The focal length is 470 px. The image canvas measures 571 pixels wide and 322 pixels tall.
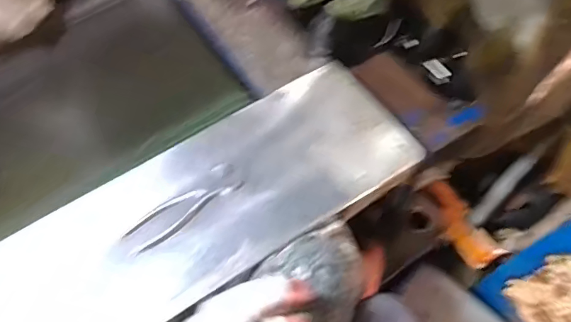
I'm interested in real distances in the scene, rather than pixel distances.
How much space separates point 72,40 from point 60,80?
0.090m

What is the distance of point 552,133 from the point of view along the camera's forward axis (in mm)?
1130

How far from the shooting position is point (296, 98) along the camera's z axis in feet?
2.473

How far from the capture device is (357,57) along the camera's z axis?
0.852 metres

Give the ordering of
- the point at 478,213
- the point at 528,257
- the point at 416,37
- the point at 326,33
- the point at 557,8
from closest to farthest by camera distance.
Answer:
the point at 557,8, the point at 326,33, the point at 416,37, the point at 528,257, the point at 478,213

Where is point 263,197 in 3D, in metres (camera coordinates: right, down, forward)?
(-0.032, 0.051, 0.672)

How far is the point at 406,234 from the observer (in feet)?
3.571

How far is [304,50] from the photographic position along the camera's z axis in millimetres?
818

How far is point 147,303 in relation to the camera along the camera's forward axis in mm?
667

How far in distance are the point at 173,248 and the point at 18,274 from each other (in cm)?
21.2

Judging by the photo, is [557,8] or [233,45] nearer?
[557,8]

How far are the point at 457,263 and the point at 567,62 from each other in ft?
2.787

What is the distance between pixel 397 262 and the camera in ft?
3.622

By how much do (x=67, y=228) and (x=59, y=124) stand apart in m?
0.233

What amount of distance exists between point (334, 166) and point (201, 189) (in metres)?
0.197

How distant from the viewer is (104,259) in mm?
669

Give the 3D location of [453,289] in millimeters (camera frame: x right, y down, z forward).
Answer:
(385, 295, 1118)

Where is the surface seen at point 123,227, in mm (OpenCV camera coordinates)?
(-236, 96, 670)

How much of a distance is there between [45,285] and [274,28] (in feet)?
1.797

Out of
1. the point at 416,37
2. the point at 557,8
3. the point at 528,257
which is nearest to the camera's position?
the point at 557,8

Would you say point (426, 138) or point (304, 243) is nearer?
point (304, 243)

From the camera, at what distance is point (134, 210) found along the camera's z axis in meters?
0.682

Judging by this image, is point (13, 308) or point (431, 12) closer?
point (13, 308)
